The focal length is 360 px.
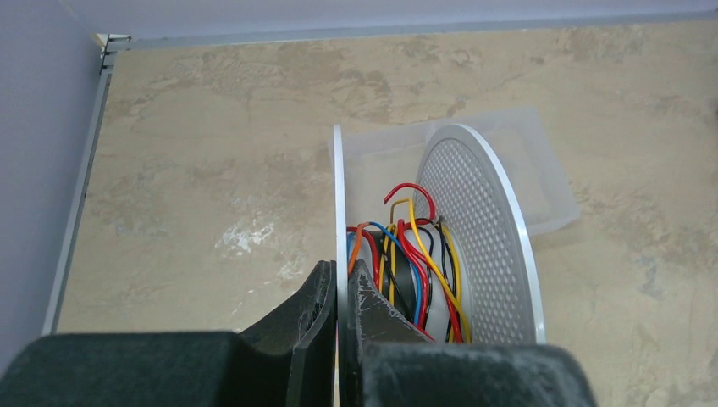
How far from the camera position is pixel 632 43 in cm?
62.2

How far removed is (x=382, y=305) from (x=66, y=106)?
26.30 inches

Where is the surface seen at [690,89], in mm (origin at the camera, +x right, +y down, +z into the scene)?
(531, -191, 587)

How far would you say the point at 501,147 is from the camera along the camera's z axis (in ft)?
1.77

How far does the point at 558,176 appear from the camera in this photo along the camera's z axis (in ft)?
1.71

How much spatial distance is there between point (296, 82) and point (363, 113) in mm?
121

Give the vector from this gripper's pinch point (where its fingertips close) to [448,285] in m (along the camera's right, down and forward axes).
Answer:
(0.046, 0.011, 0.018)

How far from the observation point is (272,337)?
72 millimetres

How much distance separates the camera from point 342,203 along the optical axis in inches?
5.00

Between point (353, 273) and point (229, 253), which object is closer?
point (353, 273)

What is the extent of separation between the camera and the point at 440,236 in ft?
0.61

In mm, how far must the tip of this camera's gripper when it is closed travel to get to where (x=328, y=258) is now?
334

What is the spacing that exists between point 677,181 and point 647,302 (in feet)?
0.64

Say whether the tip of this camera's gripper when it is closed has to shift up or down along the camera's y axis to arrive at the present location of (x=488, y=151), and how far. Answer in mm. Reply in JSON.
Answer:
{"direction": "up", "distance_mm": 48}

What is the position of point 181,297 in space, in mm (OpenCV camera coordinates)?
(-231, 114, 456)

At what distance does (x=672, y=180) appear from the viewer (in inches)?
20.70

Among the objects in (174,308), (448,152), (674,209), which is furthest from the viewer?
(674,209)

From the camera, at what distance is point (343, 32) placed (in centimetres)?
62.3

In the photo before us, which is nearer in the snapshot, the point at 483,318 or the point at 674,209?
the point at 483,318

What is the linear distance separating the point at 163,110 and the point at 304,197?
10.55 inches

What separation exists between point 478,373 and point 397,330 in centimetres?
5.1

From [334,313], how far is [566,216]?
0.45 m

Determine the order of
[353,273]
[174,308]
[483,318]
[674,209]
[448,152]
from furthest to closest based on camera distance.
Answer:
[674,209] > [174,308] > [448,152] > [483,318] > [353,273]

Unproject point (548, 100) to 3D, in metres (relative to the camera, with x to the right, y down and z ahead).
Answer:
(0.292, -0.169, 0.575)

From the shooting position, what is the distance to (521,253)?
0.410 ft

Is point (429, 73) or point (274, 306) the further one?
point (429, 73)

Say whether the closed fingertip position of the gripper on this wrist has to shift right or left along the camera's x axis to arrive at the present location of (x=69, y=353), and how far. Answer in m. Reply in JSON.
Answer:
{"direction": "left", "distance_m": 0.019}
